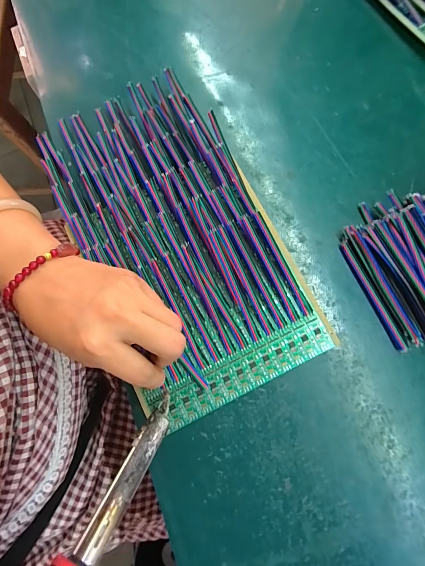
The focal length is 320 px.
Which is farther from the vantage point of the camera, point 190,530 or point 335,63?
point 335,63

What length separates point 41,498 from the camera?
31.5 cm

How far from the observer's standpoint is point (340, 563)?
245mm

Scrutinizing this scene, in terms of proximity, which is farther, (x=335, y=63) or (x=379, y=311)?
(x=335, y=63)

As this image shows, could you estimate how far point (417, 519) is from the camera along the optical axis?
25.4 centimetres

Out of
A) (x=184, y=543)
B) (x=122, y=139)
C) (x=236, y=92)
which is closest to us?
(x=184, y=543)

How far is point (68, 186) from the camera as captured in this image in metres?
0.266

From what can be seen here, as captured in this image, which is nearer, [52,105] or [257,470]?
[257,470]

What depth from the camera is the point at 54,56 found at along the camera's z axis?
298mm

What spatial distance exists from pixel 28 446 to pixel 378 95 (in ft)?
1.521

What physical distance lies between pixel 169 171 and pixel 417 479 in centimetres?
30.9

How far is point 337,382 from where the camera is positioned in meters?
0.267

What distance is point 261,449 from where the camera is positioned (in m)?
0.255

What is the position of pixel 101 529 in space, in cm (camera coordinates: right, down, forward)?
(-6.3, 13.6, 17.8)

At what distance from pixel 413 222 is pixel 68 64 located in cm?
35.1

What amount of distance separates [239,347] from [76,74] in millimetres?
308

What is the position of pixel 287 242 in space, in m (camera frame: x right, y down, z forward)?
(0.065, -0.037, 0.285)

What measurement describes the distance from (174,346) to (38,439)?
0.186m

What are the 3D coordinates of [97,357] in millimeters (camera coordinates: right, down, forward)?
(-69, 43, 185)

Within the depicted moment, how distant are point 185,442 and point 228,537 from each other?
70mm

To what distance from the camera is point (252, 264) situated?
10.77 inches

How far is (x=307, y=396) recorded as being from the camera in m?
0.265

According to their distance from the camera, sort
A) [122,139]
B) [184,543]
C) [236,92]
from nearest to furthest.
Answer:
[184,543] → [122,139] → [236,92]
